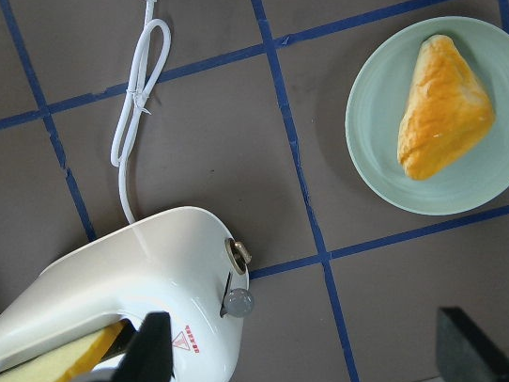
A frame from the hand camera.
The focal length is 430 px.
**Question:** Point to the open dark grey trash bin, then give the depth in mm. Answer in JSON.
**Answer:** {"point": null, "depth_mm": null}

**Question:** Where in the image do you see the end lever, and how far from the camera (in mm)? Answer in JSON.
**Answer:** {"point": [238, 302], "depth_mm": 349}

